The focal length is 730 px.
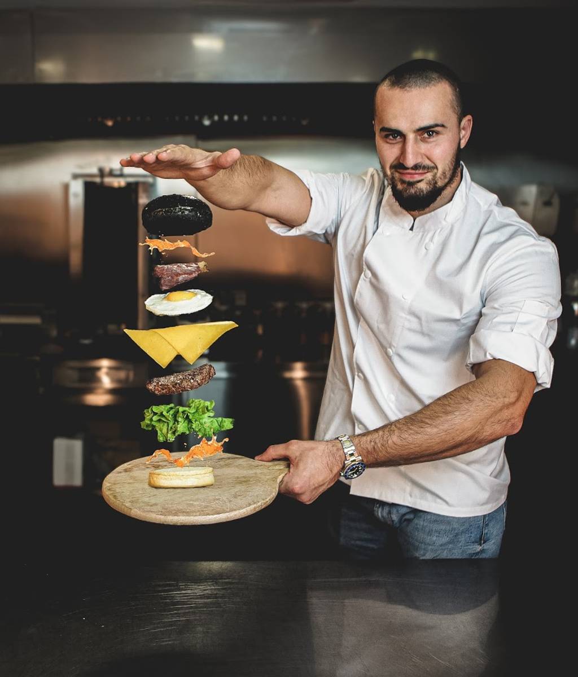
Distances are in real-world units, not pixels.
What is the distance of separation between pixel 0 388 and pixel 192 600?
2.77 m

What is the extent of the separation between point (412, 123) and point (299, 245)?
2550 mm

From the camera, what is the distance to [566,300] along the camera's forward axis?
156 inches

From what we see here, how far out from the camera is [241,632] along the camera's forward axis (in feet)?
4.29

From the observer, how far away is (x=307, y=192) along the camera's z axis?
203cm

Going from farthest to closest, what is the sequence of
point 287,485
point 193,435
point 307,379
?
point 307,379 → point 193,435 → point 287,485

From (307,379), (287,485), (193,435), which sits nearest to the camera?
(287,485)

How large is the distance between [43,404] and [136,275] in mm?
861

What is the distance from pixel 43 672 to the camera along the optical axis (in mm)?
1180

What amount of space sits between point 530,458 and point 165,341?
2.58 m

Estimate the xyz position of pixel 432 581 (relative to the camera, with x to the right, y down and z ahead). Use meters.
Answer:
(0.30, 0.50, 1.51)

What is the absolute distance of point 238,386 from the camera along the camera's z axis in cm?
374

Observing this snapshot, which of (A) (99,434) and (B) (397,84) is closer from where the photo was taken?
(B) (397,84)

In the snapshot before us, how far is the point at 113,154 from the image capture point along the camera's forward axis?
13.9 ft

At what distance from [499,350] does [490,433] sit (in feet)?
0.62

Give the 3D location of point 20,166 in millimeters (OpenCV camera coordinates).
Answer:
(-1574, -1009, 4281)

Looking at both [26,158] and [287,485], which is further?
[26,158]

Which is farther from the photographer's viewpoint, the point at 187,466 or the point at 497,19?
the point at 497,19

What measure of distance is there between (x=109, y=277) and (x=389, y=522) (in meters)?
2.63

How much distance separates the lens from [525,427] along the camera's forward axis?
142 inches

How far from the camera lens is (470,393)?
1.62 metres

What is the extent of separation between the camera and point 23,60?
394 centimetres

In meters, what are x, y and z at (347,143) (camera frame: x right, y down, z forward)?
(0.34, -1.15, 4.29)
